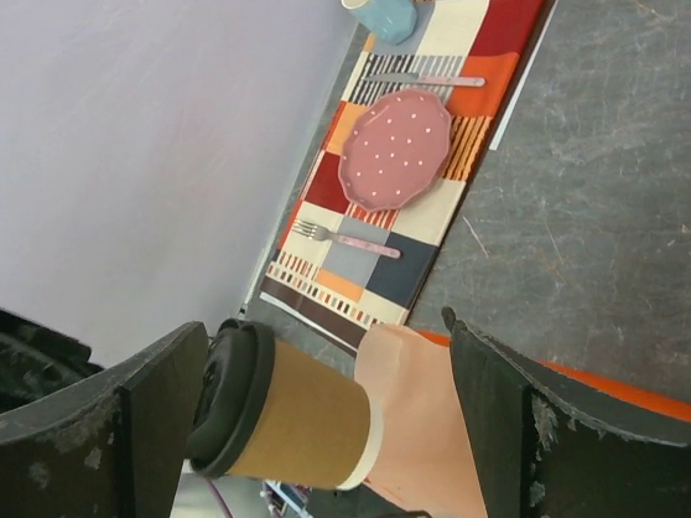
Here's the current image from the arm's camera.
Tell me how far into the scene point <562, 491> sits, measured from the camera. [cm] Leave out the unit. 7.8
Tell me how far into the scene point <656, 352> sits, measured from the camera. [cm] Leave out the unit. 46.6
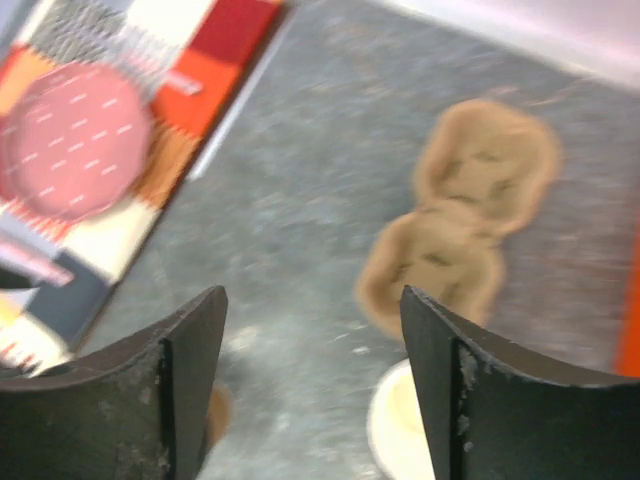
Tell me how far into the scene point <372, 217> sits, measured from the camera. [cm] Leave out the unit. 40.5
Tell me how far into the scene point <465, 63> sits, measured from the camera. [cm] Leave out the unit. 41.2
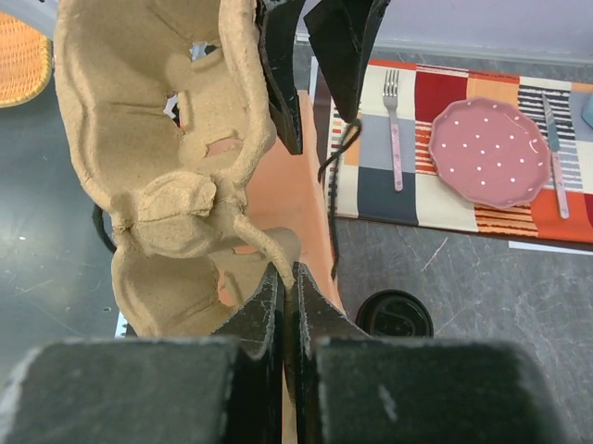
Tell me how far into the scene point <465, 192> sits, measured from the camera. [cm] Leave out the unit. 55.9
Tell me how far into the scene point <331, 169> sits, measured from the camera. [cm] Leave out the unit. 57.0
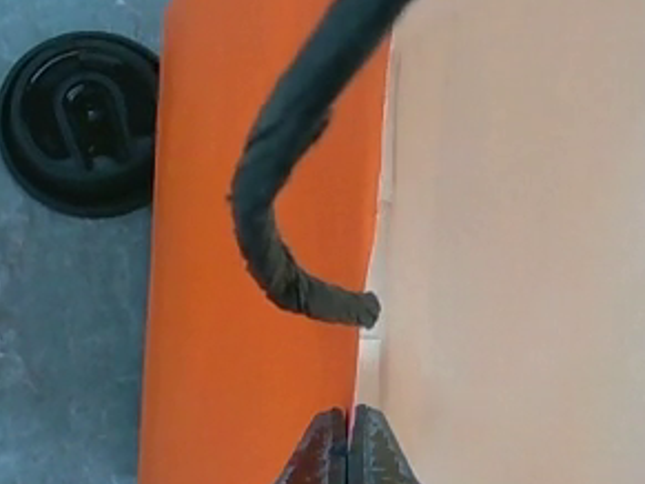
Tell me how far into the scene point <69, 265> sits, measured from the camera. [cm] Leave out the unit. 41.0
Tell me how far into the scene point <23, 134> sits, measured from the camera. [cm] Leave out the unit. 40.2
